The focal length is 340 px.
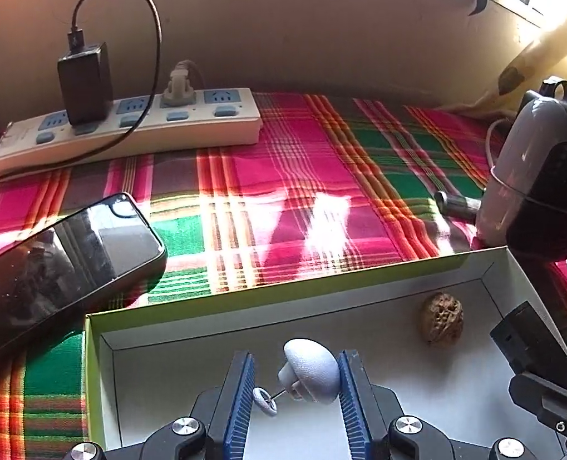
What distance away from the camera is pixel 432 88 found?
44.3 centimetres

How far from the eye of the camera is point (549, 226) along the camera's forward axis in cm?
20.0

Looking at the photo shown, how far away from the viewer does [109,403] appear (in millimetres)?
121

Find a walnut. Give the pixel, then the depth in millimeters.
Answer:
(440, 316), 160 millimeters

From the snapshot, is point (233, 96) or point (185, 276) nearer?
point (185, 276)

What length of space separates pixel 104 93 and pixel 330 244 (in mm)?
229

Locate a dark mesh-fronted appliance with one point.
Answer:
[550, 174]

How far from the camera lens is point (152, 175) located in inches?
9.93

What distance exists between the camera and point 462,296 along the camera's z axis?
197 millimetres

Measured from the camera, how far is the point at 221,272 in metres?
0.192

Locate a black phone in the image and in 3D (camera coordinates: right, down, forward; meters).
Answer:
[50, 279], at (-0.134, 0.024, 0.163)

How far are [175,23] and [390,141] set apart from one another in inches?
11.09

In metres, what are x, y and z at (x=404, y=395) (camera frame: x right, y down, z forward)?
(0.061, 0.082, 0.150)

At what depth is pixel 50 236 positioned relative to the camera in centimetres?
18.4

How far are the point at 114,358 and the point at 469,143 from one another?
432 mm

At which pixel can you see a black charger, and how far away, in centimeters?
[127,129], 25.4 centimeters

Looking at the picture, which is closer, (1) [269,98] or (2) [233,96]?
(2) [233,96]

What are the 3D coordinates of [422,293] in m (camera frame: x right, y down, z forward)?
(0.084, 0.037, 0.194)

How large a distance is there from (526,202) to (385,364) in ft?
0.489

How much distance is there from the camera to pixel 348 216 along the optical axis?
9.48 inches

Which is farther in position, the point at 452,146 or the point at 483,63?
the point at 483,63

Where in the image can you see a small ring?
[259,399]
